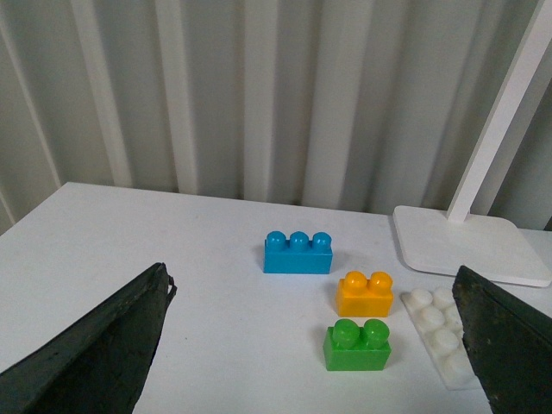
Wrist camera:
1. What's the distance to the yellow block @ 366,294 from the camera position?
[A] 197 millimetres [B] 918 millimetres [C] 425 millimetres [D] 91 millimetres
[C]
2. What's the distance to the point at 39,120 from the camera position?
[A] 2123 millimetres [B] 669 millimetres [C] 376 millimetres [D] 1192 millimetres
[B]
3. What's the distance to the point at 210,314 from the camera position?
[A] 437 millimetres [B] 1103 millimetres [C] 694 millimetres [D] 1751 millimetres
[A]
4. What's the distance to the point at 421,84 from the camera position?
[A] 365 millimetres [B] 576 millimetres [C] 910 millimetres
[B]
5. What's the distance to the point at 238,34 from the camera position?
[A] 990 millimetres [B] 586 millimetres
[B]
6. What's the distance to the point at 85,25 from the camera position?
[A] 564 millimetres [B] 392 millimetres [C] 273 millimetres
[A]
